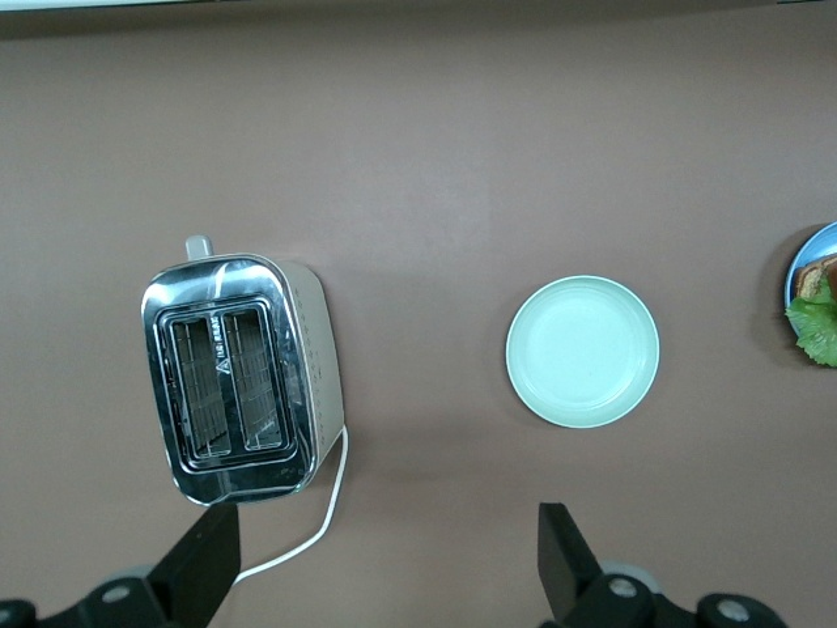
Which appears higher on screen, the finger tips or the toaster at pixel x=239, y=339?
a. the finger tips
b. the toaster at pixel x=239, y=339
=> b
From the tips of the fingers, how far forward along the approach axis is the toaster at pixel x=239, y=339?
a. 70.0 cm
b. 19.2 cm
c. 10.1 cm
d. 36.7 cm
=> d
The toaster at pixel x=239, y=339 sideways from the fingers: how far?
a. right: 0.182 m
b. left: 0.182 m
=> b
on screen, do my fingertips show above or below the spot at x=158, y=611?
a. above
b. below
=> a
